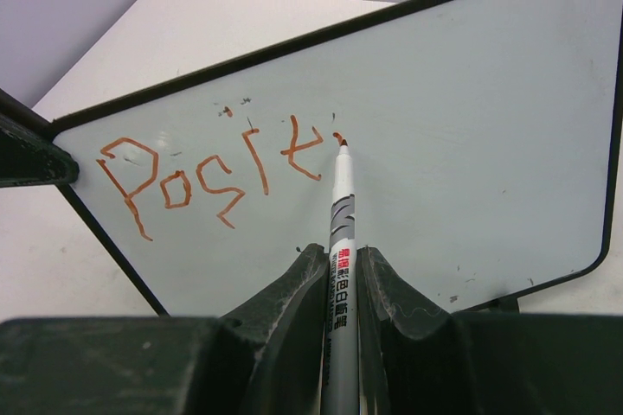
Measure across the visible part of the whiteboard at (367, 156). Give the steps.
Actual size: about 29.2 cm
Opposite edges: (77, 161), (612, 153)
Size in pixels = sqrt((612 - 77)^2 + (161 - 153)^2) = 535 px
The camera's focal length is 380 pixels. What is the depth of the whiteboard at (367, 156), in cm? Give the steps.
Distance from the camera = focal length * actual size / size in pixels = 380 * 29.2 / 535 = 20.7 cm
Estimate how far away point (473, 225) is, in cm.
23.4
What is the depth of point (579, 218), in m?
0.245
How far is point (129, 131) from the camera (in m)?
0.175
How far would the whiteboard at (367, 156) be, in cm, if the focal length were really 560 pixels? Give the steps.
Distance from the camera = focal length * actual size / size in pixels = 560 * 29.2 / 535 = 30.6 cm
